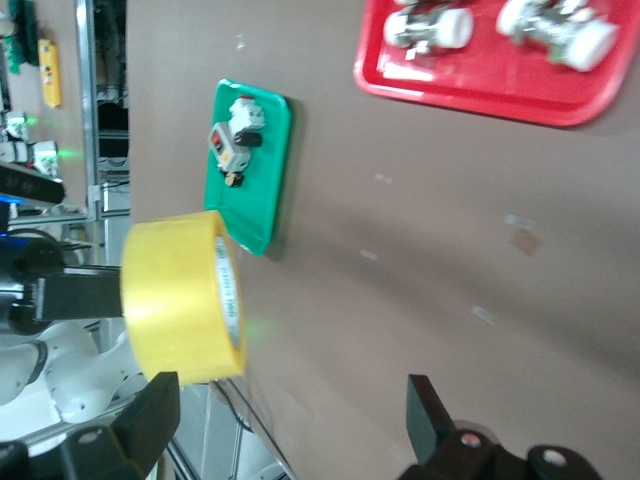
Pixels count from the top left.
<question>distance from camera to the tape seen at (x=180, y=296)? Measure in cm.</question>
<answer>Roughly 21.0 centimetres from the viewpoint.</answer>
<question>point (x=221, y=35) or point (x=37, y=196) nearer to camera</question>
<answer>Point (x=37, y=196) is closer.</answer>
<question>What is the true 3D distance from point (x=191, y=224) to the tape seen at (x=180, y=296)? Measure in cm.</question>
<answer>Somewhere around 4.6 centimetres.</answer>
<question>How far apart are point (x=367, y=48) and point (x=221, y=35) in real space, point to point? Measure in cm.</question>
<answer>Roughly 47.7 centimetres.</answer>
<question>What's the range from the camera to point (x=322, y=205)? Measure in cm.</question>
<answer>That's 70.8 centimetres.</answer>
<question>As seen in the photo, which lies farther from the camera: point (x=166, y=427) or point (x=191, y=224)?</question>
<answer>Point (x=191, y=224) is more distant.</answer>
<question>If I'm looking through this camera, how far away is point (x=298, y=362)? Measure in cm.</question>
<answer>Point (x=298, y=362) sits about 82.5 centimetres away.</answer>
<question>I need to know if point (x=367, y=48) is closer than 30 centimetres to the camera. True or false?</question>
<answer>False</answer>
